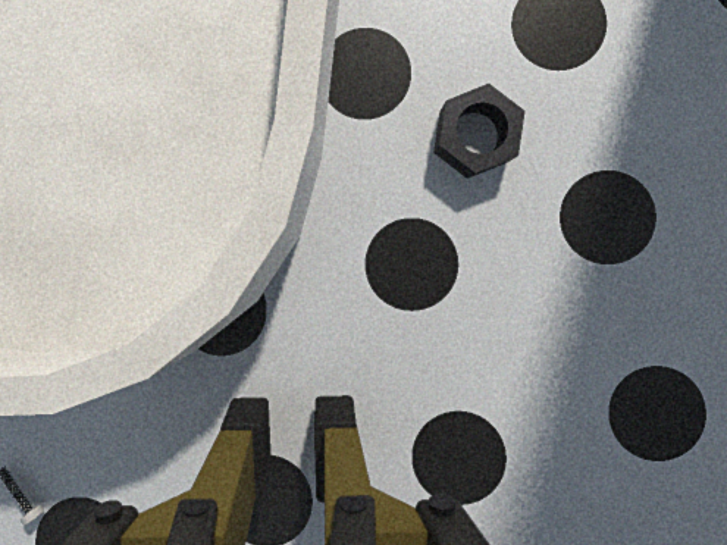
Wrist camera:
(1) Find the depth of the nut at (492, 110).
Options: 31 centimetres | 140 centimetres | 14 centimetres | 66 centimetres
Solution: 14 centimetres
(2) What's the distance to the bolt at (19, 497) from the camera position?
Options: 20 centimetres | 14 centimetres
Solution: 14 centimetres
(3) Where along the depth axis is pixel (698, 41), counting from the camera?
Options: 15 centimetres | 4 centimetres | 8 centimetres
Solution: 15 centimetres
(4) Pixel (348, 99) is how far from the camera?
Options: 15 centimetres | 27 centimetres
Solution: 15 centimetres
(5) Estimate the camera's range to pixel (334, 87).
Options: 70 centimetres | 15 centimetres | 151 centimetres | 32 centimetres
Solution: 15 centimetres
(6) Say the depth of pixel (714, 153).
Options: 9 centimetres | 15 centimetres
Solution: 15 centimetres
